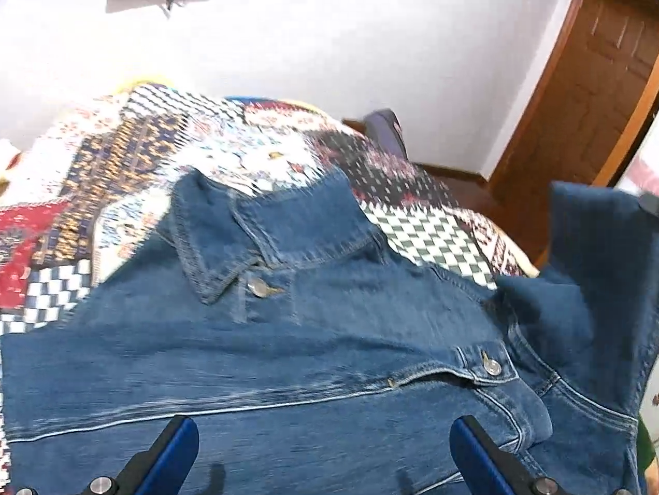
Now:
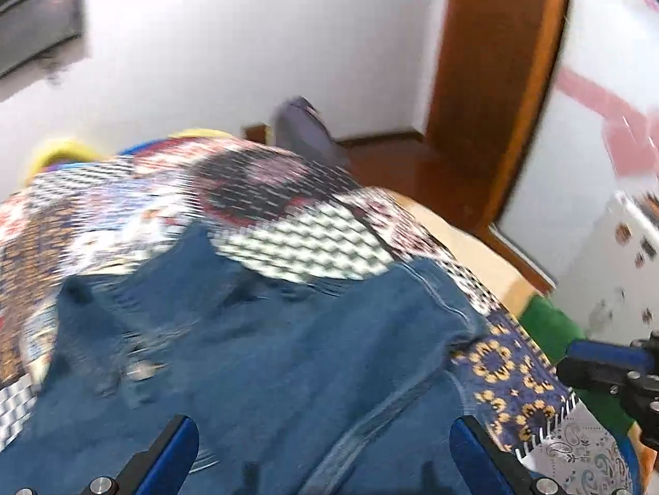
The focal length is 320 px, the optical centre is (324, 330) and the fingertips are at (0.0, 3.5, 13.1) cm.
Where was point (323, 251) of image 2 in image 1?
[434, 246]
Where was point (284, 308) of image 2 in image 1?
[406, 279]
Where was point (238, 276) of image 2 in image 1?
[372, 236]
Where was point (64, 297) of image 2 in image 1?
[187, 188]
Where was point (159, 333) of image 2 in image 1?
[283, 259]
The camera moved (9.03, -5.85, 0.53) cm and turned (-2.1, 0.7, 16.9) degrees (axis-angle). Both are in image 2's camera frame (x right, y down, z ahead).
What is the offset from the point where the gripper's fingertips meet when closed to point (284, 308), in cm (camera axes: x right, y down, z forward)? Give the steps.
Same point in image 1: (406, 279)
Lens distortion: small
Corrected for the turn = (406, 279) rotated by (2.1, -0.7, -16.9) degrees = (382, 246)
Shift in x = 382 − 284 = 98 px
Pixels from centre = 382 − 324 = 58 px
Depth = (focal length × move right − pixels from centre × move ahead) ÷ shift = (320 × 9.03 − 58 × 0.53) ÷ 98 = (2889.6 − 30.74) ÷ 98 = 2858.86 ÷ 98 = 29.2 cm
Right of the camera = (x − centre x) × depth ÷ focal length = (284 − 324) × 29.2 ÷ 320 = -3.6 cm
Down from the camera = (y − centre y) × depth ÷ focal length = (308 − 330) × 29.2 ÷ 320 = -2.0 cm
Offset = (right, down, depth) − fingertips = (-3.6, -2.0, 29.2) − (0.0, 3.5, 13.1) = (-3.6, -5.5, 16.1) cm
If I closed now, would that point be between the fingertips? no
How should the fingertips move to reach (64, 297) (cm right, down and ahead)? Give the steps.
Same point in image 1: (187, 188)
Lens distortion: too large to triangulate
Depth ≈ 21.4 cm
Right of the camera ≈ -23.3 cm
Down from the camera ≈ -2.9 cm
Offset = (right, down, depth) − fingertips = (-23.3, -2.9, 21.4) − (0.0, 3.5, 13.1) = (-23.3, -6.4, 8.3) cm
If I closed now, would that point be between the fingertips? no
